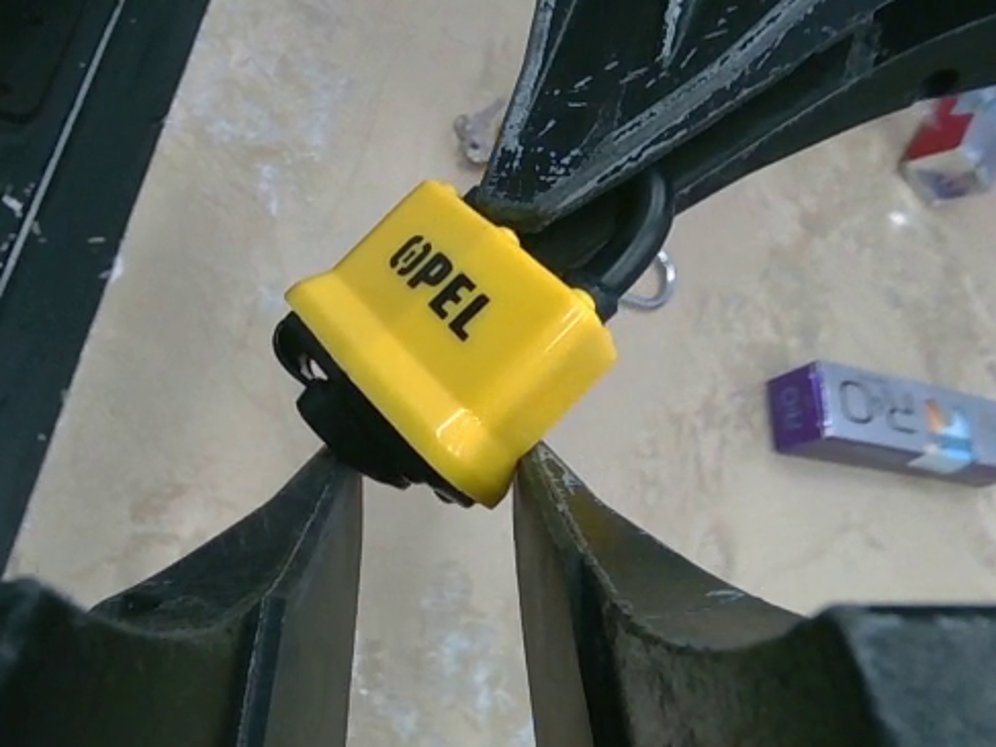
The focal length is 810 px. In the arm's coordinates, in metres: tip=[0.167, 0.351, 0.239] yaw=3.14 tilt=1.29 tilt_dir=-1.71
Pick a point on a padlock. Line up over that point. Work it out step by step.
Padlock: at (438, 353)
Spot straight below the gripper: (440, 453)
Error right in the picture ≈ -0.014 m
Error up in the picture ≈ 0.006 m
Picture right, in the arm's axes = (cos(yaw), sin(yaw)) = (cos(3.14), sin(3.14)) = (-1.000, 0.002)
Picture up, in the arm's axes = (-sin(yaw), cos(yaw)) = (-0.002, -1.000)
Move = error right * picture right + error up * picture up = -0.014 * (-1.000, 0.002) + 0.006 * (-0.002, -1.000) = (0.014, -0.006) m
New position = tip + move = (0.167, 0.351) + (0.014, -0.006) = (0.181, 0.345) m
Distance to move = sqrt(0.014^2 + (-0.006)^2) = 0.015 m
Lined up before the move (within 0.02 m)? 0.015 < 0.02, so yes
